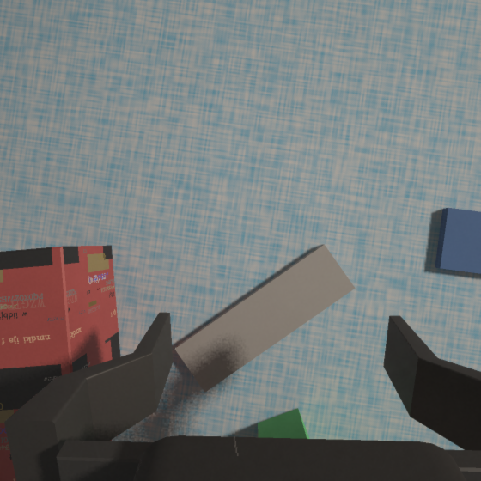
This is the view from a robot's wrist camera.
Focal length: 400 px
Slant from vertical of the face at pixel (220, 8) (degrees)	90
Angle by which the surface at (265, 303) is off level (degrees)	0
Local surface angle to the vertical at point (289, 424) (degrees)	0
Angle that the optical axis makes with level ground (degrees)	89
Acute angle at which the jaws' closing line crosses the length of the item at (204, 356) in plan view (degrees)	36
